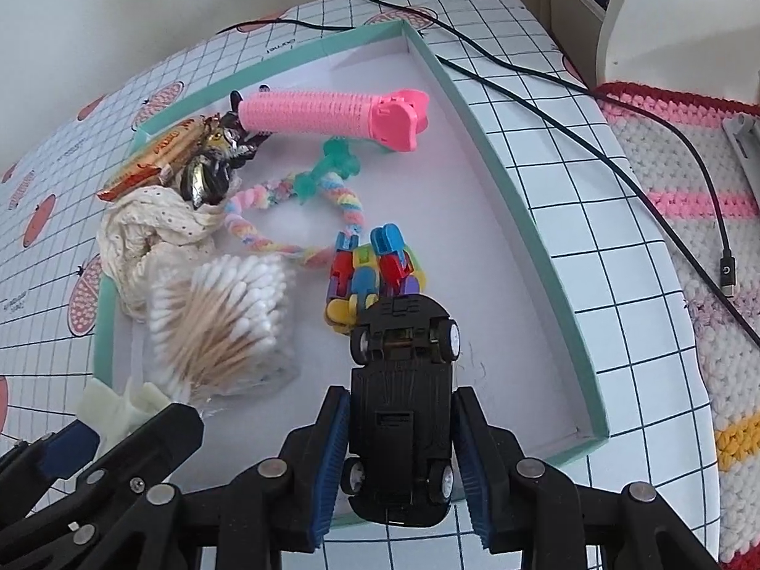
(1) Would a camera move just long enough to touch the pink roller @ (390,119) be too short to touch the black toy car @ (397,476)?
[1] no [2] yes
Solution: 1
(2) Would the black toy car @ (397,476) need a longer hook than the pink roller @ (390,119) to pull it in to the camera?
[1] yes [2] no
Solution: 2
